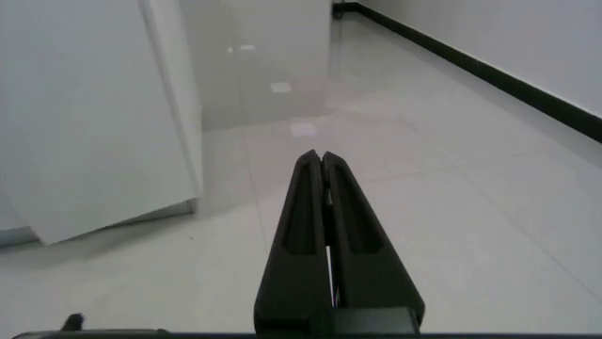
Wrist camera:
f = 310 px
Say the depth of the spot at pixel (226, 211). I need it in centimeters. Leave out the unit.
95.8

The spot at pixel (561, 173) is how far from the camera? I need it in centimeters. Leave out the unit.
106.6

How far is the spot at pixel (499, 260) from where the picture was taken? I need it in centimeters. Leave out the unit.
82.8

